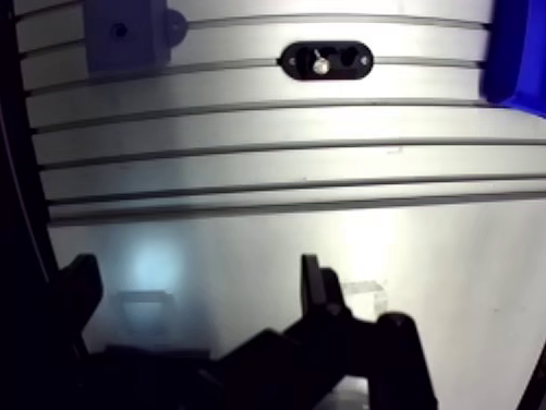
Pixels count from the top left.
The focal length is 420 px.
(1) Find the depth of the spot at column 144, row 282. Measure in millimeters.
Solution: Looks like 543 mm.
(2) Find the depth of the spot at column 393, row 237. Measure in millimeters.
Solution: Looks like 532 mm.
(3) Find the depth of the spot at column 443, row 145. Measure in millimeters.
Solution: Looks like 495 mm.
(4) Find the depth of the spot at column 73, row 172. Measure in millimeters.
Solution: Looks like 495 mm.
